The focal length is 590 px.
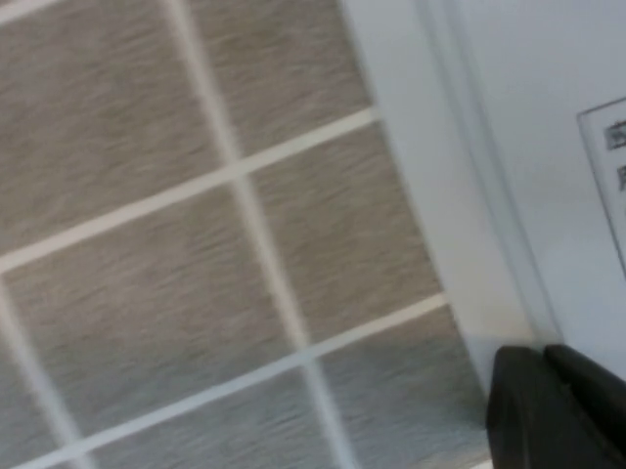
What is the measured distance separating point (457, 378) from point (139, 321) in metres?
0.067

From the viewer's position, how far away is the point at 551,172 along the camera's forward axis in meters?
0.114

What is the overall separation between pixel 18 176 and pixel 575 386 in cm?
10.6

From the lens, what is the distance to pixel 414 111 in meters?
0.112

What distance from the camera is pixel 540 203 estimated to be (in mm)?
115

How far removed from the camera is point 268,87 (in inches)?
4.46

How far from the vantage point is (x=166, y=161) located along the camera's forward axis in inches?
4.52

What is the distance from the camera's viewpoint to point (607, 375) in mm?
97

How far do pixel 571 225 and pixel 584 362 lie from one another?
2.8cm

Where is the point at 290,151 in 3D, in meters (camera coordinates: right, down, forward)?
(-0.004, -0.018, 0.116)

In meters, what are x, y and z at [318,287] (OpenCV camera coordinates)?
(0.002, 0.009, 0.121)

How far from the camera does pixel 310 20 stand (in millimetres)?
112

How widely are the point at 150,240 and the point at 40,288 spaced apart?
0.077ft

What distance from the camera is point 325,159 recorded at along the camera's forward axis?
0.116m

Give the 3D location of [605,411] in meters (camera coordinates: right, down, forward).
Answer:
(0.044, 0.025, 0.089)

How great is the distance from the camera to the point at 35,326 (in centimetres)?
11.9

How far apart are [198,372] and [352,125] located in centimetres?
6.0

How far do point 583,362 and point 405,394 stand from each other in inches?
1.49
